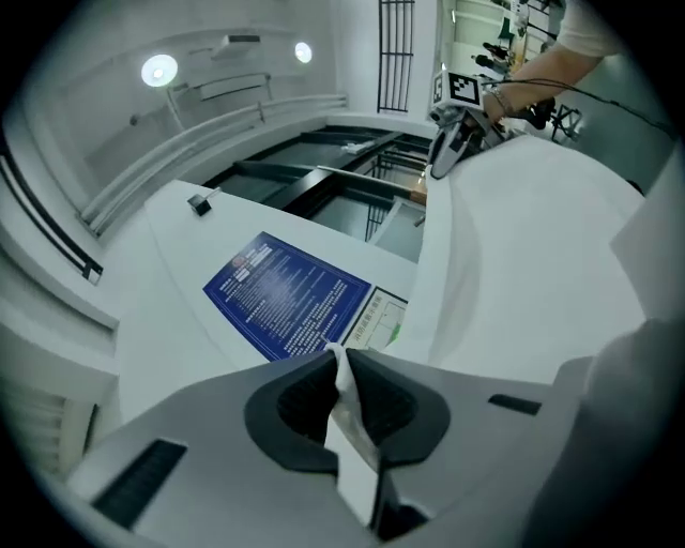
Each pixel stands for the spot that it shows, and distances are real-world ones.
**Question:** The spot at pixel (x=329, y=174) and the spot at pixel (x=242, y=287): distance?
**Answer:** 133.8 centimeters

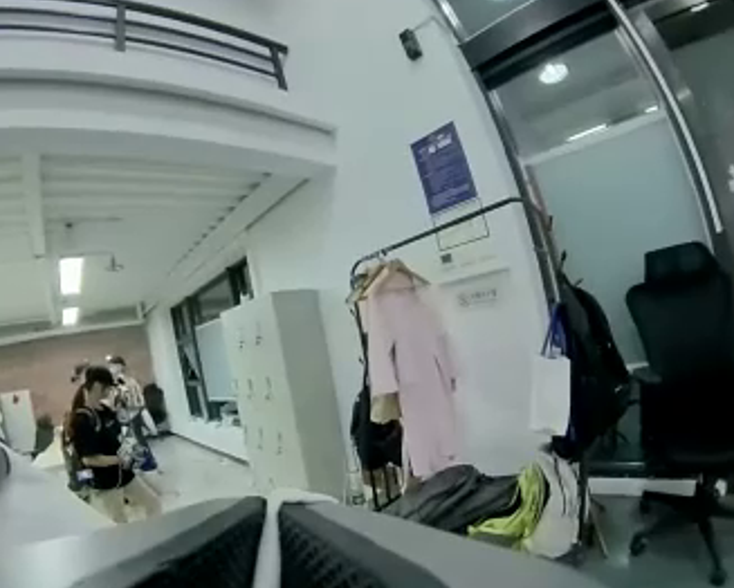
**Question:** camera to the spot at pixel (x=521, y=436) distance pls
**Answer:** 177.7 centimeters

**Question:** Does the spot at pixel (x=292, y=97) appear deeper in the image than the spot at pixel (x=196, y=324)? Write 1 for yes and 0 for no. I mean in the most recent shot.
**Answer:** 0

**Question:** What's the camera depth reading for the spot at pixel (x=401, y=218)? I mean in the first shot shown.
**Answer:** 116.3 centimeters

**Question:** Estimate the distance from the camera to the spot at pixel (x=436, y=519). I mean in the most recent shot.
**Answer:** 137.5 centimeters

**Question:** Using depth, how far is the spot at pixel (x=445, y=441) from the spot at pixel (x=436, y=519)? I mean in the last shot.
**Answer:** 41.4 centimeters

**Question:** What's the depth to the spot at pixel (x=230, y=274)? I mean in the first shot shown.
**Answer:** 47.6 centimeters

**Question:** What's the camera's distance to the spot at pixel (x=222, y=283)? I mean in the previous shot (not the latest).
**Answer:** 45.8 centimeters

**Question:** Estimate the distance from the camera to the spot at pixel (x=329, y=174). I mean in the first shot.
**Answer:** 137.9 centimeters

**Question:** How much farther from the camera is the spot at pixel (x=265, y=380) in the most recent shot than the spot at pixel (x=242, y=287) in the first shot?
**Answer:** 201.7 centimeters

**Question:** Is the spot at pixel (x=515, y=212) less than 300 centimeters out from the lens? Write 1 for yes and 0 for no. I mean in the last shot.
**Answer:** 1

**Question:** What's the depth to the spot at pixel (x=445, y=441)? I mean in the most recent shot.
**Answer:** 169.9 centimeters

